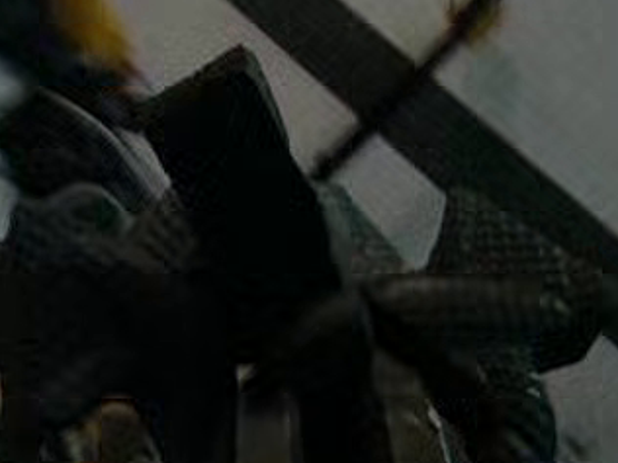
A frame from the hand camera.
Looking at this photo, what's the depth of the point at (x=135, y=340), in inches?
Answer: 4.0in
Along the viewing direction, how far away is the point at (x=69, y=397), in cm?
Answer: 9.7cm
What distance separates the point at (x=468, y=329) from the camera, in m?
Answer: 0.102m
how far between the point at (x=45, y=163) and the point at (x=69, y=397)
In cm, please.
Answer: 31.8cm
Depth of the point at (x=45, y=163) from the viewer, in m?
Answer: 0.393m
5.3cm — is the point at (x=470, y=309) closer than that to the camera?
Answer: no
